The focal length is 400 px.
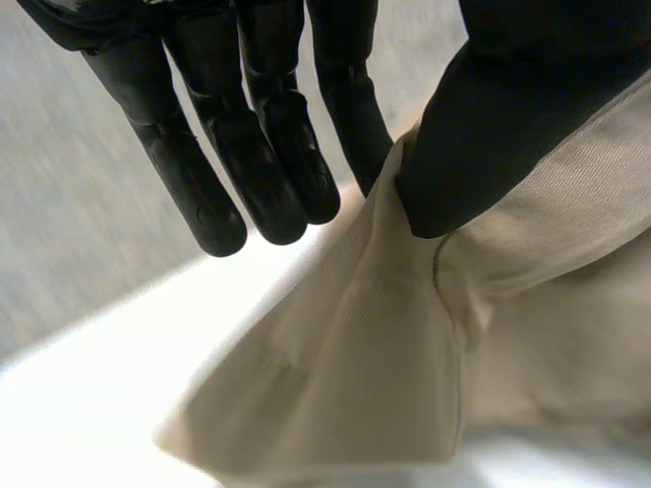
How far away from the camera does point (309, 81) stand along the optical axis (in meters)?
0.661

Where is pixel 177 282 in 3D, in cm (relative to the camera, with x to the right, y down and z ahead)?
(-22.5, 5.3, 60.3)

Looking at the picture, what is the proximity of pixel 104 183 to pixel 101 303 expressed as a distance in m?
0.188

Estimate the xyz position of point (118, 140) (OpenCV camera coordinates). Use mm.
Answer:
(-304, -156, 579)

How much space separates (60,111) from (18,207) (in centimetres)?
14.7

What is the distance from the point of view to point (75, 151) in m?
0.562

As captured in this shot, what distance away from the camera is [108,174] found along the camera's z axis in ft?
1.917

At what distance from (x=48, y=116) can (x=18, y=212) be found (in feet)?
0.464

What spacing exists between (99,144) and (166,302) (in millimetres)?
250

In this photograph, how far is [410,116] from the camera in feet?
2.440

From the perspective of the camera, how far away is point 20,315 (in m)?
0.585

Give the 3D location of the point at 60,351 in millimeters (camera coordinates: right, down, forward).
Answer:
(-365, 143, 543)

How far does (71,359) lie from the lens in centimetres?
50.3

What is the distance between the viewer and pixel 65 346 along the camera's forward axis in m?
0.556

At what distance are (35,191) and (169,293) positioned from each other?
0.234 m

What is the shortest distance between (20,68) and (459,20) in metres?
0.707

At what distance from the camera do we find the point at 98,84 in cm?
55.3

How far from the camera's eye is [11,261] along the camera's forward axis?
565mm
